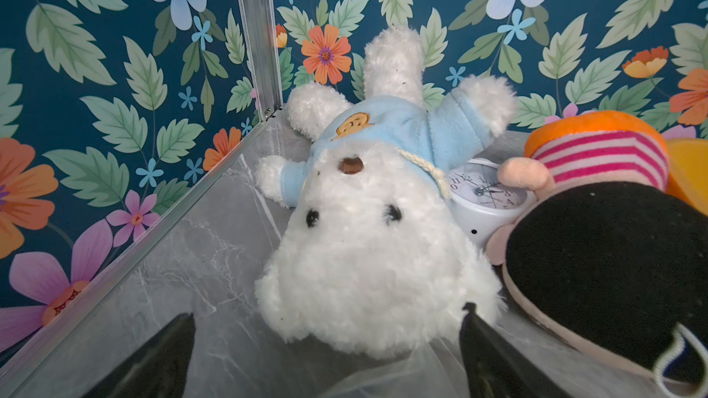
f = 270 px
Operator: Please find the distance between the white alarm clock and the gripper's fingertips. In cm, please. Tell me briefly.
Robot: 18.0 cm.
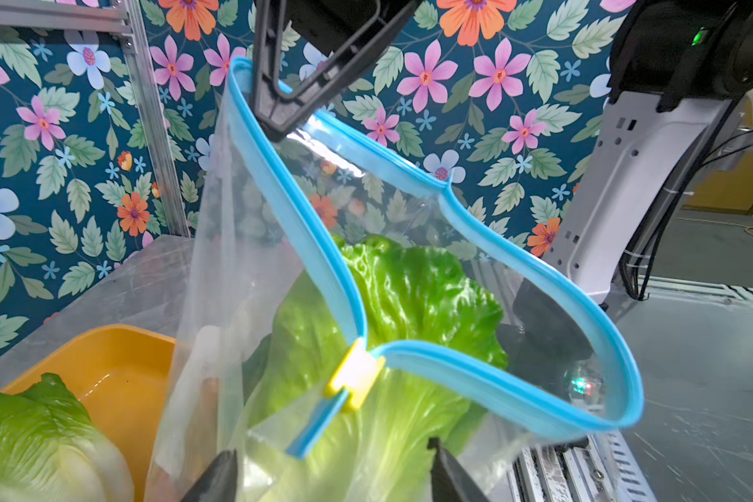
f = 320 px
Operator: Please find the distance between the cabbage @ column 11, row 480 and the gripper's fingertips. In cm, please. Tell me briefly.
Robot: 32.8 cm.
